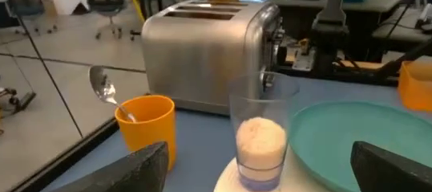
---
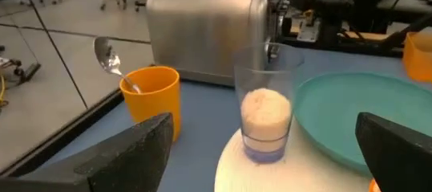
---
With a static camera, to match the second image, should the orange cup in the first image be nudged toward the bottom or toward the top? toward the top
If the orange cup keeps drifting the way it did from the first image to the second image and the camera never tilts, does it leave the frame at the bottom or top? top
